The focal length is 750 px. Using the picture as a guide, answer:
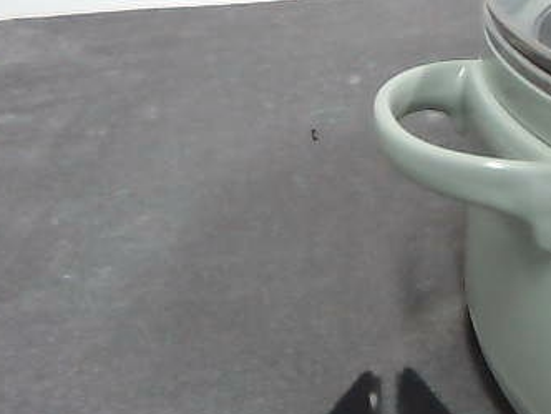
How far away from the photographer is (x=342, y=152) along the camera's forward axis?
459 millimetres

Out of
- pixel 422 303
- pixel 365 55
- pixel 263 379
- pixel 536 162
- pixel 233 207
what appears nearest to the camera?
pixel 536 162

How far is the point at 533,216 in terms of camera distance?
17.5 centimetres

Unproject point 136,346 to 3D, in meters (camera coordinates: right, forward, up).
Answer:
(-0.058, 0.335, -0.059)

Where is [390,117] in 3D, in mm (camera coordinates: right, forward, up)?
(31, 202, 24)

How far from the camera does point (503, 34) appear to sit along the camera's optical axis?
0.198 m

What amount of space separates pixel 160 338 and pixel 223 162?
15.7 cm

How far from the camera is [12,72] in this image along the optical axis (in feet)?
2.125

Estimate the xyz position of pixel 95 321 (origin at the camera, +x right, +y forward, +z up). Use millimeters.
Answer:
(-79, 354, -51)

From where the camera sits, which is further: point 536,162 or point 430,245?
point 430,245

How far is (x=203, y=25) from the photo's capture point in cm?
70.1

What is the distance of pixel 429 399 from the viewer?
111 millimetres

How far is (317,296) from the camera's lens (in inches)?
13.54

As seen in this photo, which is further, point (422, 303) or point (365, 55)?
point (365, 55)

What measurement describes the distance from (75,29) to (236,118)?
281 millimetres

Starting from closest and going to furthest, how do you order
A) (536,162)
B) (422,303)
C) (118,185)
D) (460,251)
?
(536,162) < (422,303) < (460,251) < (118,185)

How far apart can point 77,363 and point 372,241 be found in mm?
144

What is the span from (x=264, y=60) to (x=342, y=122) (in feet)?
0.451

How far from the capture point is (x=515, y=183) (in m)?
0.173

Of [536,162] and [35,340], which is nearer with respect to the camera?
[536,162]

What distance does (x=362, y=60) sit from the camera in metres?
0.586

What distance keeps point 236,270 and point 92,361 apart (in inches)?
3.03

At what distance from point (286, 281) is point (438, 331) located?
0.263 ft
